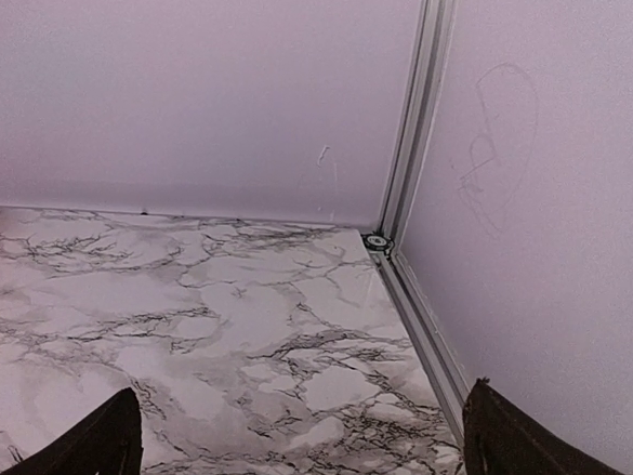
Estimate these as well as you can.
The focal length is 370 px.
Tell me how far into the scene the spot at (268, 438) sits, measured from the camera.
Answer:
21.5 centimeters
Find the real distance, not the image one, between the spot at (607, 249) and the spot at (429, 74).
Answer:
31.4 centimeters
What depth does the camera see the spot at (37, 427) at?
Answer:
17.5 centimeters
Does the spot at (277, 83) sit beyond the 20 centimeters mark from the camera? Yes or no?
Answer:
Yes
